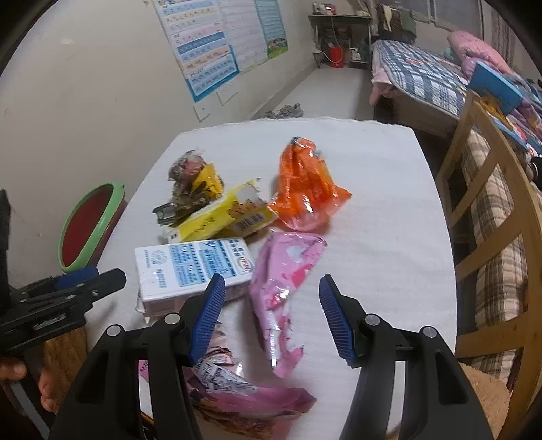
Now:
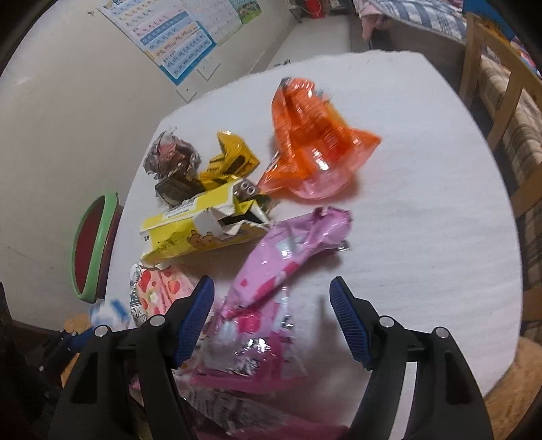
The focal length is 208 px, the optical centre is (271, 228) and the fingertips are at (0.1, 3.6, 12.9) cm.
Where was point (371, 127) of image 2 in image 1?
[350, 185]
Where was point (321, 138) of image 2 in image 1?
[311, 188]
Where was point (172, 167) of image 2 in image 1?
[192, 181]
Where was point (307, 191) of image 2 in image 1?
[294, 224]
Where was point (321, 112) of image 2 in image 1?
[315, 170]
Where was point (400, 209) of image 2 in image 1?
[361, 247]
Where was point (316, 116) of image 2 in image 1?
[311, 172]
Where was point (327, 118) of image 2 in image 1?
[319, 174]
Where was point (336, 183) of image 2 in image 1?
[316, 222]
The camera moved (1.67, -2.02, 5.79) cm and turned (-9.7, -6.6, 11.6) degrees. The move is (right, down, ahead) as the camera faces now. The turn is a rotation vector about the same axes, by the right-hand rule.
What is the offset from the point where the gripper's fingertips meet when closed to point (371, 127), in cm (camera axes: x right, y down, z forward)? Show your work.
In image 1: (350, 185)
Lens distortion: too large to triangulate
Estimated depth ≈ 17.3 cm
Right of the camera ≈ 9.9 cm
Down from the camera ≈ -10.1 cm
From the fingertips = (right, down, depth) − fingertips = (9.9, -10.1, 17.3) − (0.1, 3.6, 12.9) = (9.8, -13.7, 4.4) cm
Would closing now pinch that exact spot? no
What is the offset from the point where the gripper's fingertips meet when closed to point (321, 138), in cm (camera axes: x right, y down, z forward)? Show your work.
In image 1: (311, 188)
Lens distortion: small
With the camera's turn undone = (311, 188) rotated by (9.7, 6.6, -11.6) degrees = (326, 138)
Parallax in x = 326 − 321 = 5 px, too small to triangulate
Estimated depth ≈ 15.8 cm
Right of the camera ≈ 4.2 cm
Down from the camera ≈ -7.4 cm
From the fingertips = (right, down, depth) − fingertips = (4.2, -7.4, 15.8) − (0.1, 3.6, 12.9) = (4.1, -11.0, 2.9) cm
Would closing now pinch that exact spot? no
